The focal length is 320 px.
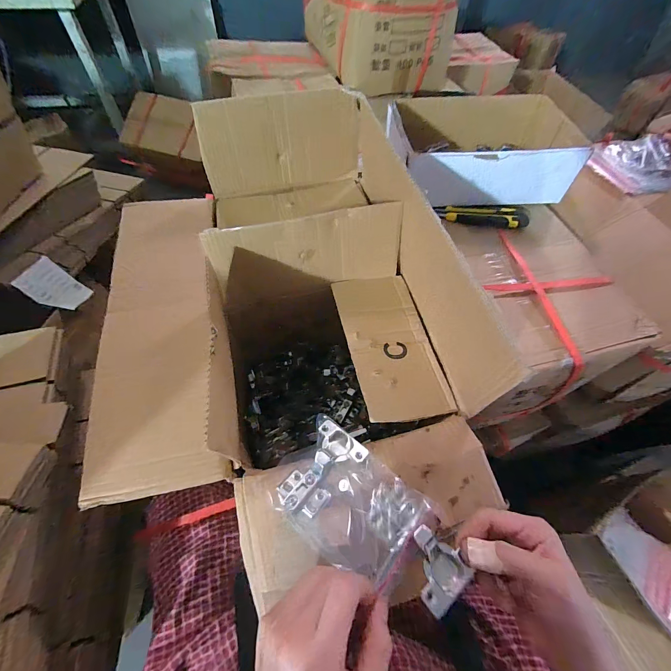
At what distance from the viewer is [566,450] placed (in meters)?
0.721

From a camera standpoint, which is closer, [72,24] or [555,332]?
[555,332]

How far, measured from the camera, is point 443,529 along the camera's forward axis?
1.076 feet

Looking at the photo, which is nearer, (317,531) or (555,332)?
(317,531)

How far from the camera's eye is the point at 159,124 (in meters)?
1.720

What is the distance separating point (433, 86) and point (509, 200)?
0.564 metres

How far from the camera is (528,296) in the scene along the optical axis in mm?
496

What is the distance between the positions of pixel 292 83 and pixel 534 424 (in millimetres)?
1043

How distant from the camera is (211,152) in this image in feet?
1.737

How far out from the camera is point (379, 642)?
0.240 metres

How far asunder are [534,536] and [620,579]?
38.9cm

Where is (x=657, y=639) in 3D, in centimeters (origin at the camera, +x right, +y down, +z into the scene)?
(45.1, 42.5, 45.2)

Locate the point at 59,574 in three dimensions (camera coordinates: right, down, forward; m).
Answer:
(-0.331, 0.286, 0.387)

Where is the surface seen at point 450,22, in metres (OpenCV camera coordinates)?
(0.286, -0.776, 0.801)

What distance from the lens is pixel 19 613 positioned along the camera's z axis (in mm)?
332

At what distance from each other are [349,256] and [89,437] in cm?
38.6

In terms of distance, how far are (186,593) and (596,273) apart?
0.779 metres

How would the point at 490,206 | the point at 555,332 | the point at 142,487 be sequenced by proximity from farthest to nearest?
the point at 490,206, the point at 555,332, the point at 142,487

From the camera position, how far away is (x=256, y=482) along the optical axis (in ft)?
1.144

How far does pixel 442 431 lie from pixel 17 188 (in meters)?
0.938

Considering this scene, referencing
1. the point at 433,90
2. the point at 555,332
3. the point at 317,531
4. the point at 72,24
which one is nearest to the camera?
the point at 317,531

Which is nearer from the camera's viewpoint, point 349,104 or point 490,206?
point 349,104

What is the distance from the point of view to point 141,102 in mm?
1646
